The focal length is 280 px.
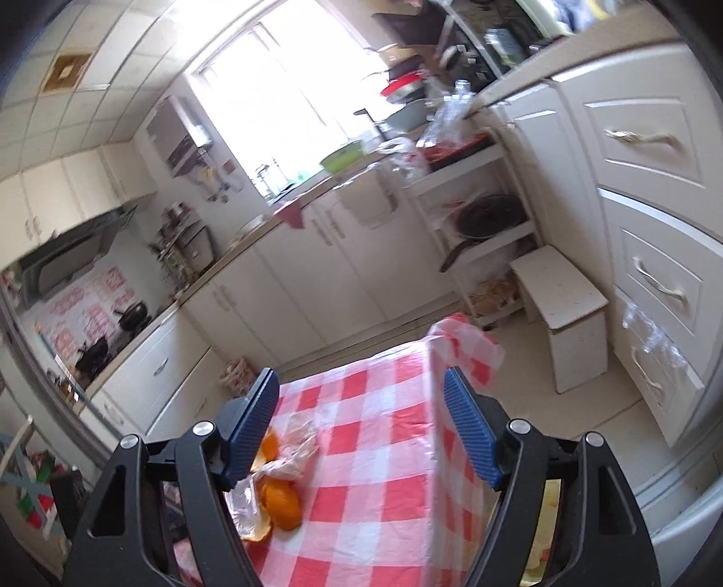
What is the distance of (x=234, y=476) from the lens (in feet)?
0.213

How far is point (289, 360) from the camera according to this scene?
1.619 m

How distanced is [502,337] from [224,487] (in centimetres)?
104.5

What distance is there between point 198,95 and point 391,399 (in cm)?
223.5

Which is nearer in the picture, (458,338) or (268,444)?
(268,444)

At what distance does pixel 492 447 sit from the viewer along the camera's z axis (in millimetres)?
69

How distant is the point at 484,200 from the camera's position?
92.8cm

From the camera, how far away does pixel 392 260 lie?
3.951 ft

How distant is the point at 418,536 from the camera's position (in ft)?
0.677

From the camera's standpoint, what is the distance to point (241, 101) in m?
1.428

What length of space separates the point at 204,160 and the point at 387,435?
1.941 metres

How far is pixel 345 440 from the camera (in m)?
0.394

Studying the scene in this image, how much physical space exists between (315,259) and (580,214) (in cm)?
106.6

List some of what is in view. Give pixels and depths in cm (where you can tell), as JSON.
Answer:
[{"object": "red-checked tabletop", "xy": [384, 433], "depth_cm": 36.4}, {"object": "frying pan", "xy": [486, 221], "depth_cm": 89.8}, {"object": "bright window", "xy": [289, 99]}]

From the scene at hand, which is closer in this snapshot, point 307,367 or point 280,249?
point 280,249

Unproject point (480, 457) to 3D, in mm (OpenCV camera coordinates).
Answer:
(39, 50, 74)

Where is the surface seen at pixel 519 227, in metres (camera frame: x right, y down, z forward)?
(0.538, -0.255, 0.815)

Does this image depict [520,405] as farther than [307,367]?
No
